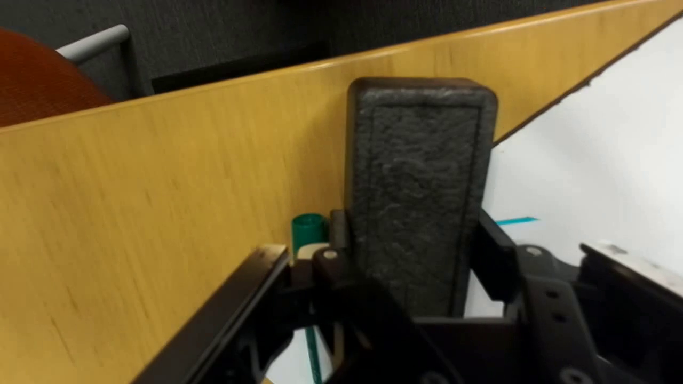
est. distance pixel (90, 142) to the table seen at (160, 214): 4.8 centimeters
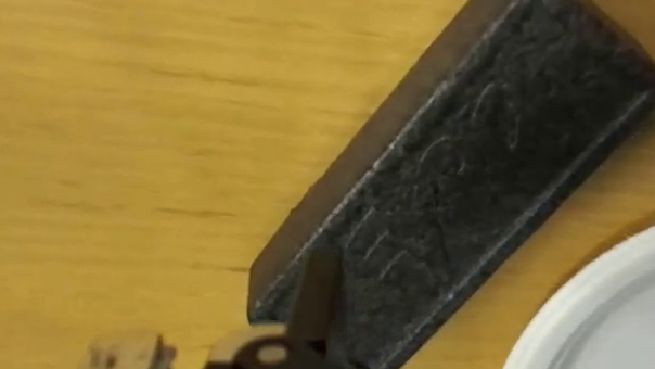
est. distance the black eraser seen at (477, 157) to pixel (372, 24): 4.6 centimeters
